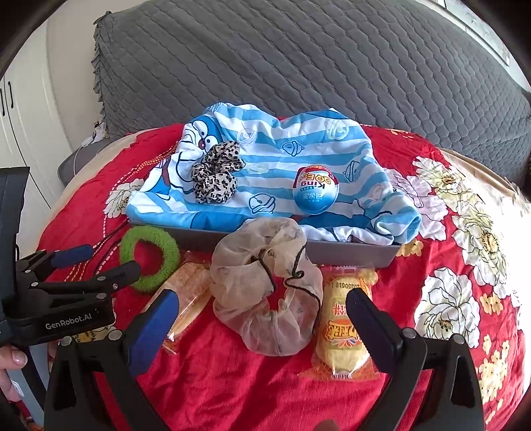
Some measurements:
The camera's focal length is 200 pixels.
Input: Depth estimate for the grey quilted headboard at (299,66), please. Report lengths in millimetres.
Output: 412mm
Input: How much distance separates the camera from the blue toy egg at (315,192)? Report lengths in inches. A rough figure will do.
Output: 8in
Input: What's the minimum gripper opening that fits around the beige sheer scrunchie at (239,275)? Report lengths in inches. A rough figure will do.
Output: 3in
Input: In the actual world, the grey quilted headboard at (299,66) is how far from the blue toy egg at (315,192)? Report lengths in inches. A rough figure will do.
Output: 18in
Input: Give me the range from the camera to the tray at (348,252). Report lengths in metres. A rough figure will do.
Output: 0.17m
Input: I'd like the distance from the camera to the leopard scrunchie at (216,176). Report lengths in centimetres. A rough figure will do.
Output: 25cm
